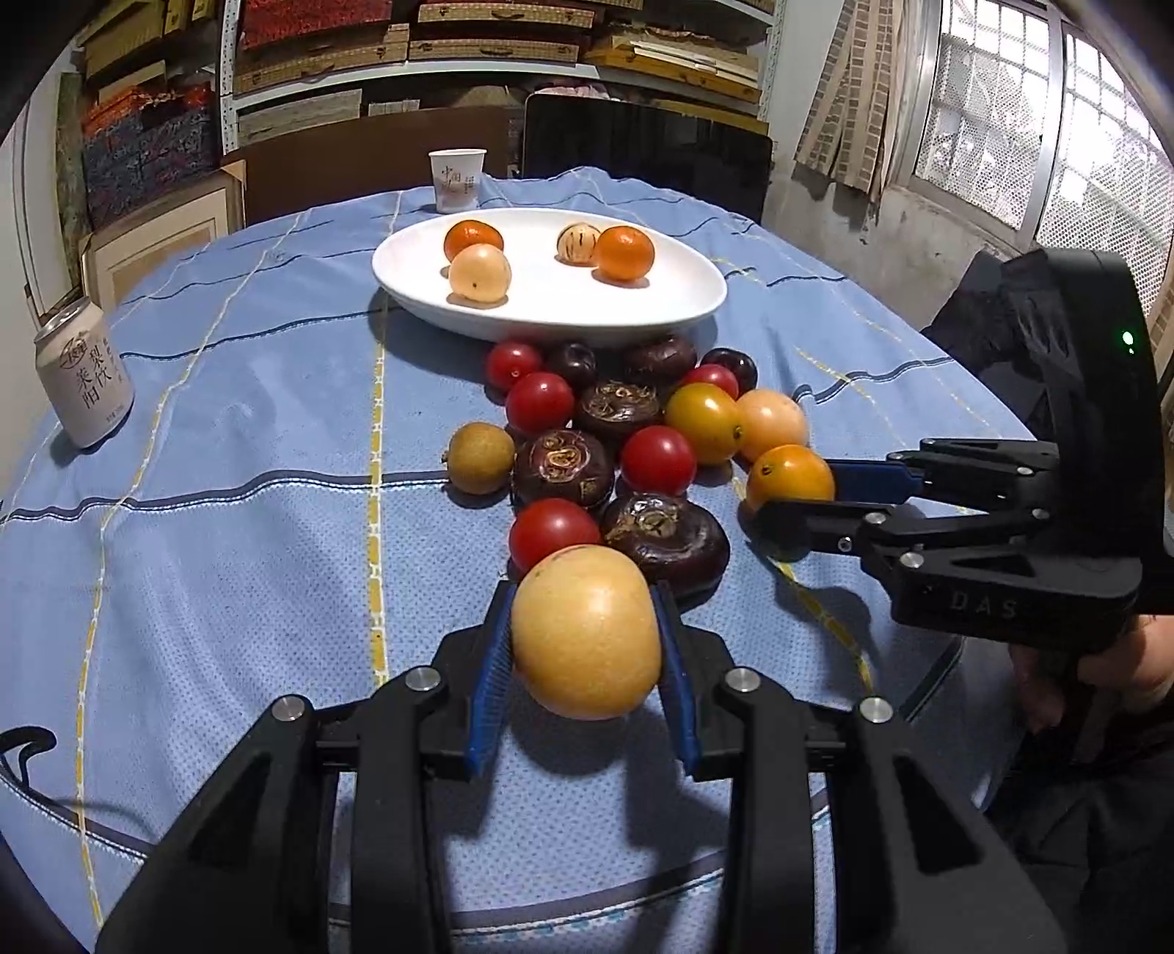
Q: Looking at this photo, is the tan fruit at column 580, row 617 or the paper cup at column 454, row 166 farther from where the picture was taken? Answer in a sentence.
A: Seen from the camera, of the tan fruit at column 580, row 617 and the paper cup at column 454, row 166 the further one is the paper cup.
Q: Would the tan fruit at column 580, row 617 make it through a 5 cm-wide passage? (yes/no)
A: Yes
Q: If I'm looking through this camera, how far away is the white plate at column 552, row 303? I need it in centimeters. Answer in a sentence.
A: From where the picture was taken, the white plate at column 552, row 303 is about 29.0 cm away.
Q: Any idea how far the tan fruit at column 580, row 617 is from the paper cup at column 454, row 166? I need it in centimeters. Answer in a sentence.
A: As the crow flies, the tan fruit at column 580, row 617 to the paper cup at column 454, row 166 is 55.0 cm.
